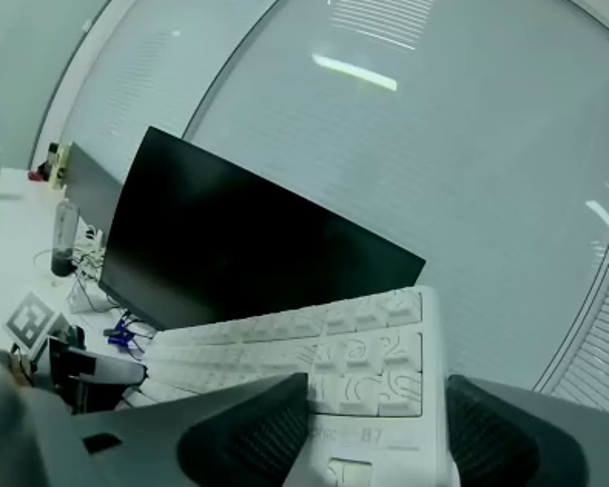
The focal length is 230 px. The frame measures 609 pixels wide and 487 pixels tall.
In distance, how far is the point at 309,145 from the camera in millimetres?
577

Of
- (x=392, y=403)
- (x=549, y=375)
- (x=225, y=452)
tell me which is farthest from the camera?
(x=549, y=375)

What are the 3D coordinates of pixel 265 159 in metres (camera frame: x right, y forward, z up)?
(-0.105, 0.618, 0.217)

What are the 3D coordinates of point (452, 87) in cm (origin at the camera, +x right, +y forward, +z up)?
(33.5, 44.8, 40.7)

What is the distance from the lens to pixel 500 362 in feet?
1.273

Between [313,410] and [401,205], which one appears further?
[401,205]

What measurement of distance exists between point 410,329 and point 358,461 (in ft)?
0.188

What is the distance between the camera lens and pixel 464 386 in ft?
0.192

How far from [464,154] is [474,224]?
0.168 meters

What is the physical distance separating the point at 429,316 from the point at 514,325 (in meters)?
0.551

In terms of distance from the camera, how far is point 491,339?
0.404m

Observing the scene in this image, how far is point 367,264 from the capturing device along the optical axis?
15.15 inches

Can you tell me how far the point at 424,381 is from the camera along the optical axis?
6.9 cm

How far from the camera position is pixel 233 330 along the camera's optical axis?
0.495 ft

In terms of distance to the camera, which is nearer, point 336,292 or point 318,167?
point 336,292

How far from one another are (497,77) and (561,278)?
55.4cm

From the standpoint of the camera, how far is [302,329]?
0.119 m

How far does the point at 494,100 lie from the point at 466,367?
0.688m

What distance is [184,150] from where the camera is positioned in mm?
434

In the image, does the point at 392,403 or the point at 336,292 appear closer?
the point at 392,403

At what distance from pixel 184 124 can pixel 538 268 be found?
42.49 inches

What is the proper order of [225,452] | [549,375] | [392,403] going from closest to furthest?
[225,452] < [392,403] < [549,375]

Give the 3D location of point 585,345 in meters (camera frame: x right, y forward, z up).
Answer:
(0.659, 0.263, -0.245)
